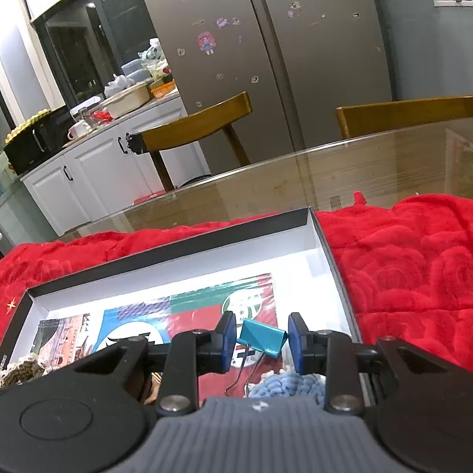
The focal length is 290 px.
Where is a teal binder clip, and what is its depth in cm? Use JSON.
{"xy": [262, 336], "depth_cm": 13.1}
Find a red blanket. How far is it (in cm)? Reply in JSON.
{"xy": [440, 274], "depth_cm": 17.8}
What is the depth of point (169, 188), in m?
1.088
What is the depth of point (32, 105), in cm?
152.2
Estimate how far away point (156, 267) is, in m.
0.241
